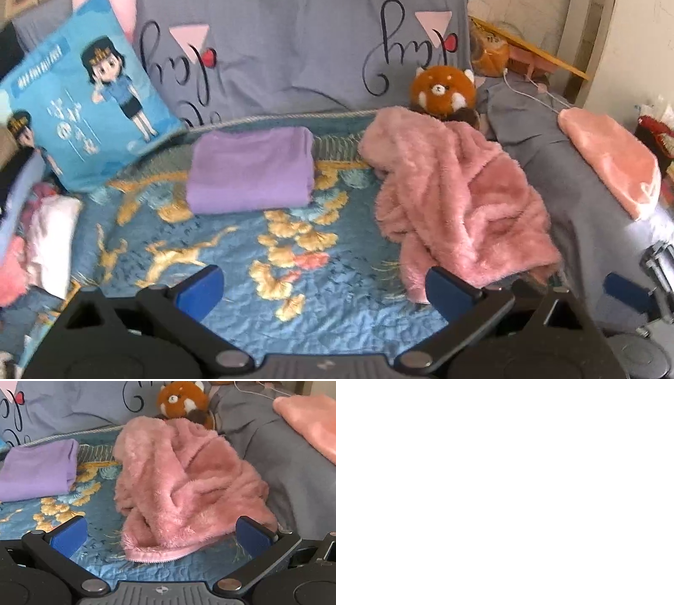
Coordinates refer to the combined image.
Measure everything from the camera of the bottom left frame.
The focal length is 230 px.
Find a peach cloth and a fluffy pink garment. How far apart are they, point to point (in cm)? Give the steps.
Peach cloth: pixel (329, 431), depth ≈ 39.9 cm
Fluffy pink garment: pixel (187, 483), depth ≈ 42.8 cm
Offset across the image ≈ 33.3 cm
Depth offset = 42.8 − 39.9 = 2.9 cm
Straight-line distance = √(offset across the image² + depth offset²) = √(33.3² + 2.9²) = 33.4 cm
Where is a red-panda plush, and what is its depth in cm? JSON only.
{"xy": [182, 400], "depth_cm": 62.9}
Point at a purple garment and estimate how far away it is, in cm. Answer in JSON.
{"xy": [38, 471], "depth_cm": 50.2}
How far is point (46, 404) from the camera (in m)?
0.691
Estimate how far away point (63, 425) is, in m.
0.724
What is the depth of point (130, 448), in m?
0.482
